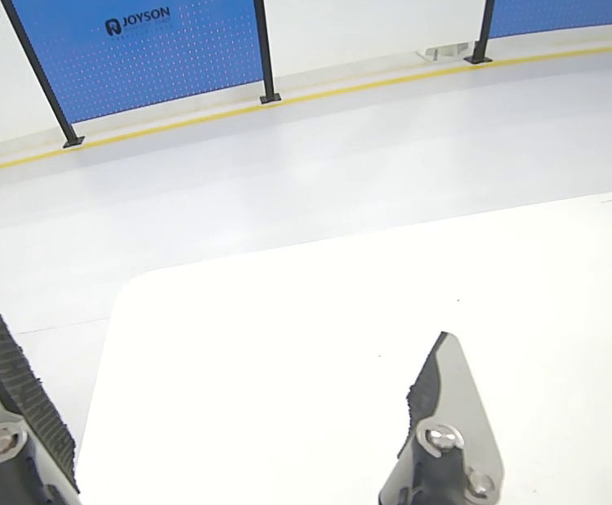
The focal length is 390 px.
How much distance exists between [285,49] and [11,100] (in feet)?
5.78

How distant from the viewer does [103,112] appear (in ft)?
8.38

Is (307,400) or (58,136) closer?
(307,400)

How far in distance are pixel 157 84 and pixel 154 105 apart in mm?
133

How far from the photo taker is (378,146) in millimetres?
2204

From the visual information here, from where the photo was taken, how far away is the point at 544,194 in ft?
5.83

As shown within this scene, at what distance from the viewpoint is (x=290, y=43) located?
2661mm

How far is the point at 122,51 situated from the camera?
2400 millimetres

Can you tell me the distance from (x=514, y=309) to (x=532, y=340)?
0.04 metres

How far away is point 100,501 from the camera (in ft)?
0.84

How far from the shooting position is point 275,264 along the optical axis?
47.1 centimetres

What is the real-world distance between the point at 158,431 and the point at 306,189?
1.71 m

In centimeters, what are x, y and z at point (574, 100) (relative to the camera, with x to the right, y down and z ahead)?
(145.0, -81.8, 244.2)

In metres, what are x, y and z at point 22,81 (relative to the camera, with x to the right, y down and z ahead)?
(-1.728, -1.077, 2.297)

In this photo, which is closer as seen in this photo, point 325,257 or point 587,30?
point 325,257

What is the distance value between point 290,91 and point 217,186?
1168mm

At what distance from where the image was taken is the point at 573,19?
299.5 centimetres

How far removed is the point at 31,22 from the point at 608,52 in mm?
3619

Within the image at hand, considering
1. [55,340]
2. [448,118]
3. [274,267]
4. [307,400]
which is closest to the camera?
[307,400]

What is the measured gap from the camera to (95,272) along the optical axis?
62.69 inches

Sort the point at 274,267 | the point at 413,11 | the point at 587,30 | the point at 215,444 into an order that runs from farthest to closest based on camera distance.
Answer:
the point at 587,30 > the point at 413,11 > the point at 274,267 > the point at 215,444

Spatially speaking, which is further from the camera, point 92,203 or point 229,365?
point 92,203

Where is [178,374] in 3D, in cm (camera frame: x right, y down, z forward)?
(-12.1, 11.6, 35.1)
